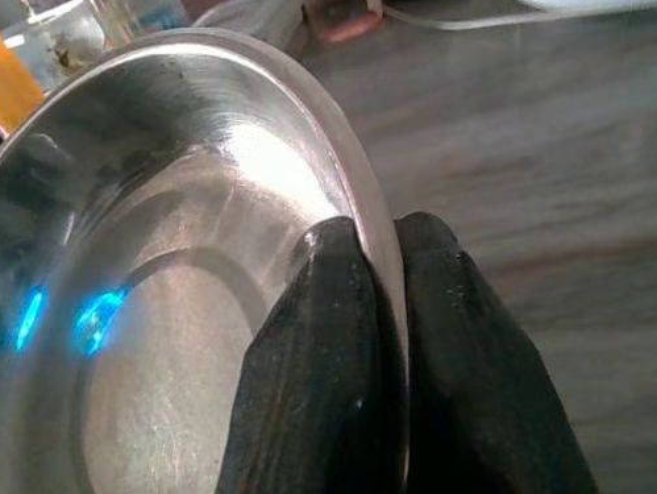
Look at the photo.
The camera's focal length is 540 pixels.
Quick one: depth of the point at (316, 326)? 64 millimeters
Check whether the distance from the camera to the point at (236, 297) is below 200 millimeters. yes
For this image, determine the depth of the point at (483, 157). 251 millimeters
Range to the point at (228, 307)? 139 millimeters
I wonder if the point at (510, 15) is further away from the camera than the point at (482, 86). yes
How far off is the point at (387, 53) from whoever took this picture? 406 millimeters
Roughly how far is the point at (483, 157) from the point at (228, 307) in the actual scene? 161 millimeters
